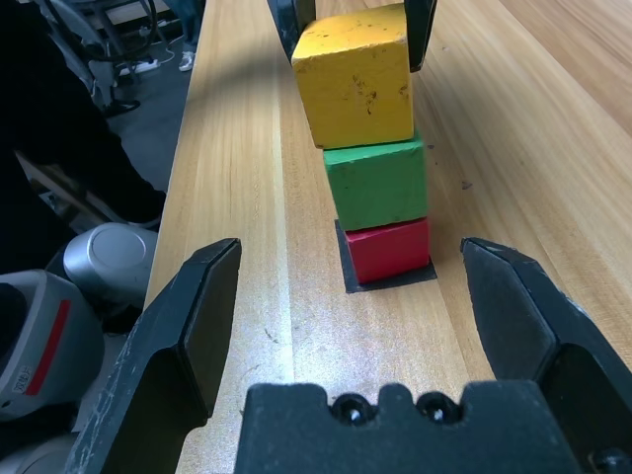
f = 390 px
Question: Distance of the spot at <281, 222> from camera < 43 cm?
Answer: yes

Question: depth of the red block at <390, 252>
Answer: The red block at <390, 252> appears at a camera distance of 19.8 cm.

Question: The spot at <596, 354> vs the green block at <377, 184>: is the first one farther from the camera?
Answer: no

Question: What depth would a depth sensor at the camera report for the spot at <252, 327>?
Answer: The scene depth at the spot at <252, 327> is 21.4 cm.

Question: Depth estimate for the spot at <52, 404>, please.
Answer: The photo places the spot at <52, 404> at a depth of 34.4 cm.

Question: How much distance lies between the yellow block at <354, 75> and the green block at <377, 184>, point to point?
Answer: The distance separating the yellow block at <354, 75> and the green block at <377, 184> is roughly 4.5 cm.

